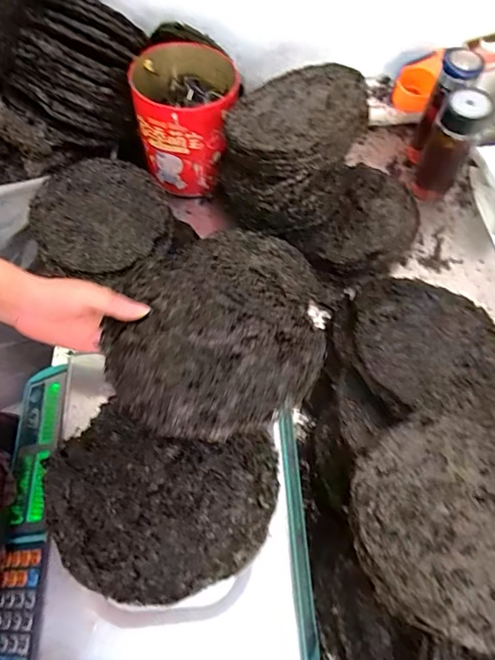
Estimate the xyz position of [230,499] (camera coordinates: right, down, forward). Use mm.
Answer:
(-15, 158, 413)

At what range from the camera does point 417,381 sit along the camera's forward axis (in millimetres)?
506

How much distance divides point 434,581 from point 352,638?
0.460 feet

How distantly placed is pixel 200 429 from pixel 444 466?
0.238m

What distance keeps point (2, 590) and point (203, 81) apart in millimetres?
772

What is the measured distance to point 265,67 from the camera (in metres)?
0.925

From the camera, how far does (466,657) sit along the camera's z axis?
340mm

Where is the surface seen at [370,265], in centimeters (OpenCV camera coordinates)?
(20.0, -10.4, 71.9)

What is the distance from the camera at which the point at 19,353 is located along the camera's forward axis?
87.8 cm

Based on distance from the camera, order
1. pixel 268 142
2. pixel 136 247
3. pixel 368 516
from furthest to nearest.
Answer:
1. pixel 136 247
2. pixel 268 142
3. pixel 368 516

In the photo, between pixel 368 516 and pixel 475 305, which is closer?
pixel 368 516

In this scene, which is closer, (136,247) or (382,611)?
(382,611)

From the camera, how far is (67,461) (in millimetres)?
429

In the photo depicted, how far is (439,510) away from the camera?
0.388 meters

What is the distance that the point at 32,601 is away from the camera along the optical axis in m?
0.428

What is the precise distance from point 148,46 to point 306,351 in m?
0.604

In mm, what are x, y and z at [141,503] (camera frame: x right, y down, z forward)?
(-98, 161, 409)

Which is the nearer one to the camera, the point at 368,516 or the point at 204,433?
the point at 204,433

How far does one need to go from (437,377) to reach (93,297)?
0.386m

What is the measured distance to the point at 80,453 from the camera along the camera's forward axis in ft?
1.421

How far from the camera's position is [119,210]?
676mm

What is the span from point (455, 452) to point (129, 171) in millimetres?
599

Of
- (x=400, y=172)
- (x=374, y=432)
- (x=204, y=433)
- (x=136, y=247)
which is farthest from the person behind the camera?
(x=400, y=172)
